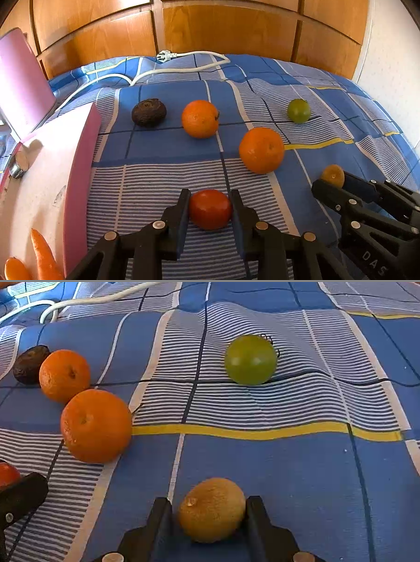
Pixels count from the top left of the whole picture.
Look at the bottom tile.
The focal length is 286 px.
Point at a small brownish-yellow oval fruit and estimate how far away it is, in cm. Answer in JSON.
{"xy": [212, 509], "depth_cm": 10.6}
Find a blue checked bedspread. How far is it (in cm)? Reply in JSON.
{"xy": [376, 477], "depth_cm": 12.2}
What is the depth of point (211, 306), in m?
0.257
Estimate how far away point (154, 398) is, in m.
0.182
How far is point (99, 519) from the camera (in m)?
0.126
